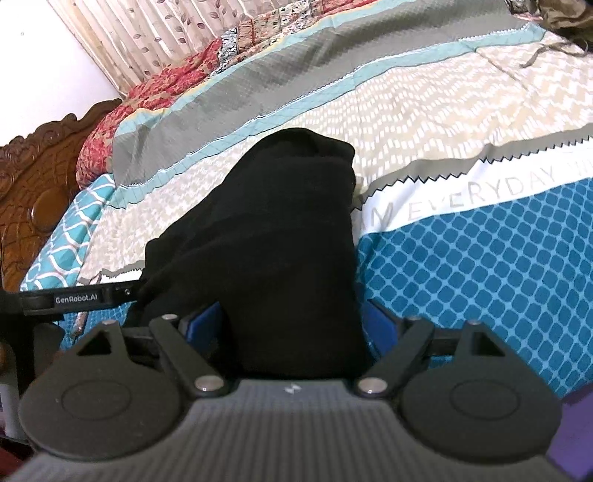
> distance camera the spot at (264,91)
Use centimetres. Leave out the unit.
62.9
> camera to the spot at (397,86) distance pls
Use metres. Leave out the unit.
0.342
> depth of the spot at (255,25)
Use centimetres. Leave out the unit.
84.3
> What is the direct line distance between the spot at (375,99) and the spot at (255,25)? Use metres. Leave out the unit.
0.854
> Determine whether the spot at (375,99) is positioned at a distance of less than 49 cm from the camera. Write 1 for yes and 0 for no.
1
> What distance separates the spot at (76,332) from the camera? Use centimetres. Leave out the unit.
41.0
